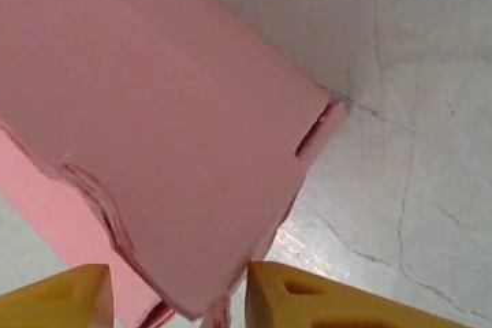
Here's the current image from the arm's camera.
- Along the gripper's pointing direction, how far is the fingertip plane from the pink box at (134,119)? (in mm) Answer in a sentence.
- I'd say 8 millimeters.
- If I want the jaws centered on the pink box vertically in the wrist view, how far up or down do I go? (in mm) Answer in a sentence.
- Offset is 30 millimeters up.
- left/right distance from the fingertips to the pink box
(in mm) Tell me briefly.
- Should be 7 millimeters to the left.
